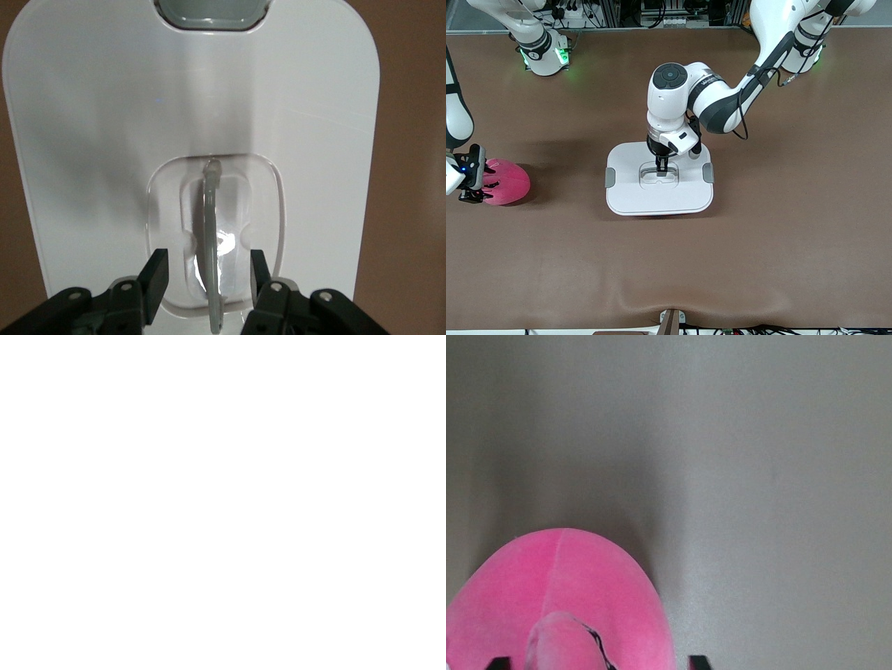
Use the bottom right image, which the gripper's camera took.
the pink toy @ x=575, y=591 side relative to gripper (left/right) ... Left.
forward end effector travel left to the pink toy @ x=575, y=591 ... 18 mm.
